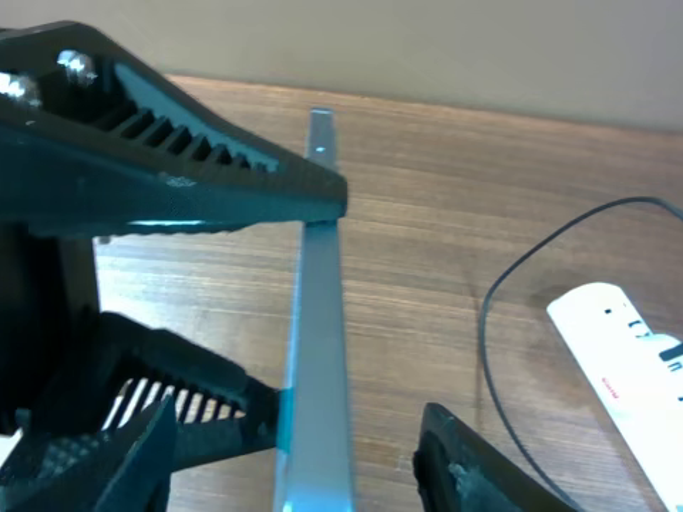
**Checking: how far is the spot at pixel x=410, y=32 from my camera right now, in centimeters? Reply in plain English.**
About 47.7 cm from the camera.

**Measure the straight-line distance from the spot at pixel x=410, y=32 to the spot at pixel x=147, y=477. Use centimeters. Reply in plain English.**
49.2 cm or so.

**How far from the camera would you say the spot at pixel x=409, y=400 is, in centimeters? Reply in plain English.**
40.3 cm from the camera.

